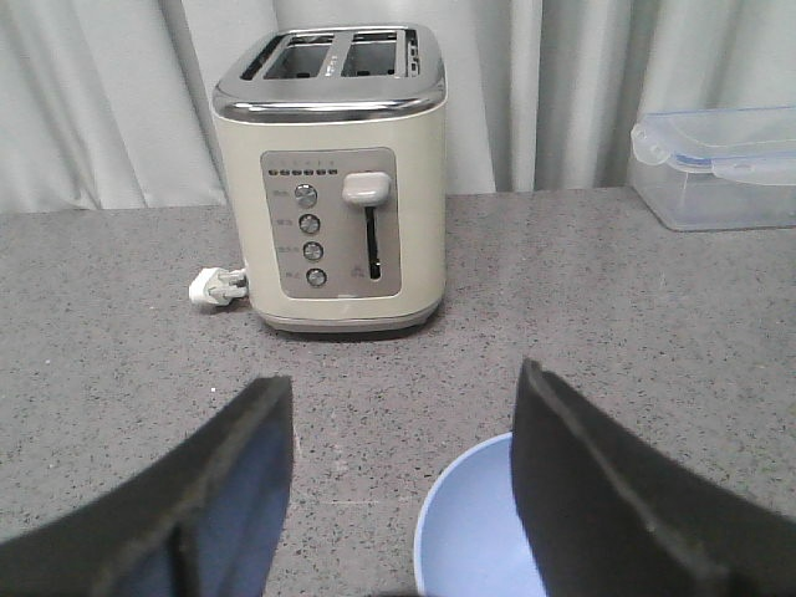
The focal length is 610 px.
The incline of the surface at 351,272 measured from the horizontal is 88 deg.
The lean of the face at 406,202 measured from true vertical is 2 deg.
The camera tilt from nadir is 55 deg.
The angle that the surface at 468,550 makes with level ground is 55 deg.
